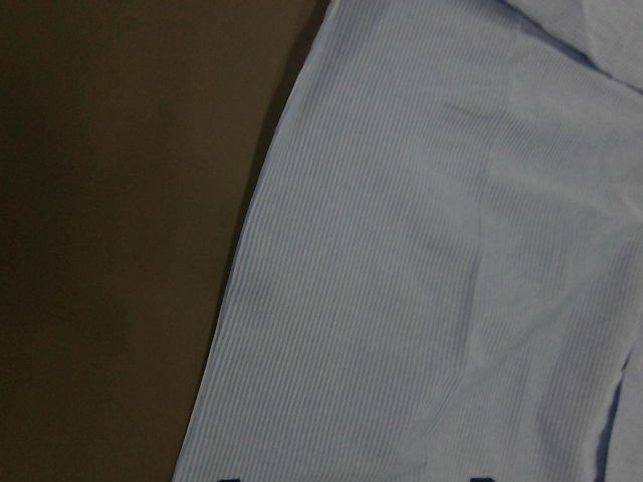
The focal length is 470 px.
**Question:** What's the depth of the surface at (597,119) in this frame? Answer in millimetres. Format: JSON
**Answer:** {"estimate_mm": 294}

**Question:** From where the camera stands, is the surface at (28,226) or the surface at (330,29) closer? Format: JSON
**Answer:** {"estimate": "surface at (28,226)"}

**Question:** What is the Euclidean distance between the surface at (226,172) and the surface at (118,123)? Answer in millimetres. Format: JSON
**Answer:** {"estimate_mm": 53}

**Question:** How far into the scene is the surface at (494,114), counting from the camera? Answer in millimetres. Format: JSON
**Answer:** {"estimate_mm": 271}

